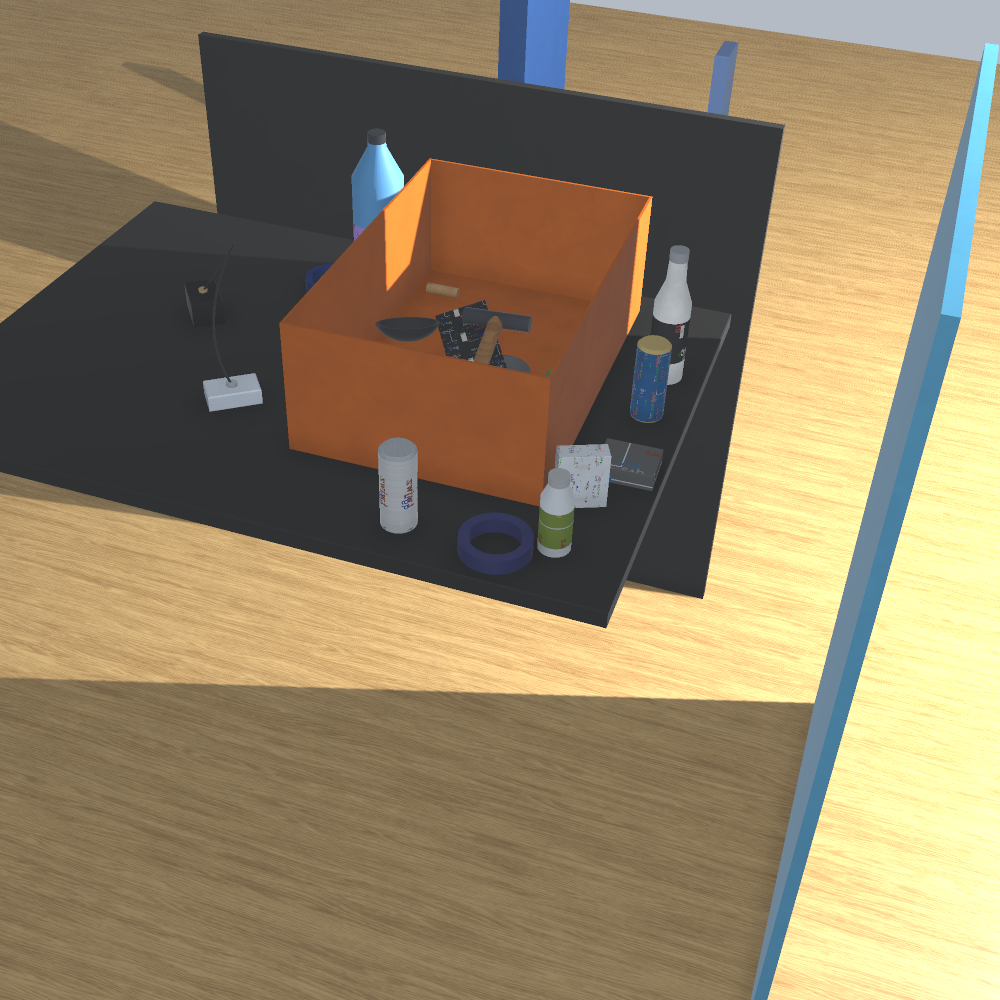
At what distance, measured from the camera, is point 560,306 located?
237.6 cm

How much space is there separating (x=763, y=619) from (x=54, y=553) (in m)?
1.680

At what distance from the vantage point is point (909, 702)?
2886 mm

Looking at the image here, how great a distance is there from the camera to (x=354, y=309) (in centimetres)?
213.8

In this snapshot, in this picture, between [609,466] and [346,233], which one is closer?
[609,466]

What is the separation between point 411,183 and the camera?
2.262 meters

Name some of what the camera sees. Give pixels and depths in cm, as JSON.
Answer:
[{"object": "box", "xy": [586, 472], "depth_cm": 188.9}]

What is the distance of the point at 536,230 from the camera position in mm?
2346

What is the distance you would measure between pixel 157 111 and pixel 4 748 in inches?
129.67

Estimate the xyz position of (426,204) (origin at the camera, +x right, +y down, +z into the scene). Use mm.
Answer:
(-130, -523, 2359)

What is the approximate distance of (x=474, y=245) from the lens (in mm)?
2404

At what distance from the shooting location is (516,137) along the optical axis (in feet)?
8.507

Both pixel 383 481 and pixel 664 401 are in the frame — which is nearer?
pixel 383 481

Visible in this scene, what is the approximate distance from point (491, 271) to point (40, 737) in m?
1.328

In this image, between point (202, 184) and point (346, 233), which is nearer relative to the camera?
point (346, 233)

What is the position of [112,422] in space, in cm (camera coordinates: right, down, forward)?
(-59.9, -12.0, 205.8)

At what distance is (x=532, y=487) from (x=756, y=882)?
1.044 m

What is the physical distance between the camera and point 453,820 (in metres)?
2.598
